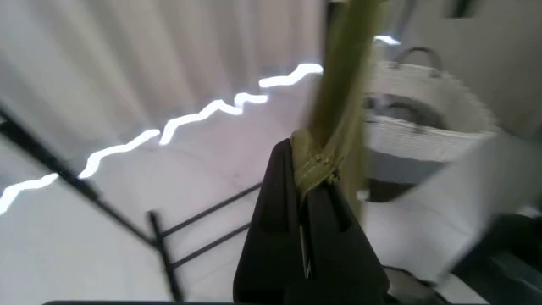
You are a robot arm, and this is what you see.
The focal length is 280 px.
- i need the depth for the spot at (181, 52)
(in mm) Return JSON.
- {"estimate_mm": 1271}
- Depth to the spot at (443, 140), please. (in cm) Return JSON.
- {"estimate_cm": 79.9}
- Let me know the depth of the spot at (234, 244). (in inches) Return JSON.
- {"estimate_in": 42.8}
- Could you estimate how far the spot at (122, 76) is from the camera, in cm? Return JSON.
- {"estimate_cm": 120.4}
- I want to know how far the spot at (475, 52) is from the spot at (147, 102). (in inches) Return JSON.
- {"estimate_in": 62.7}
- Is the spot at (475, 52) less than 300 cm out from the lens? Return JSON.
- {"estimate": true}
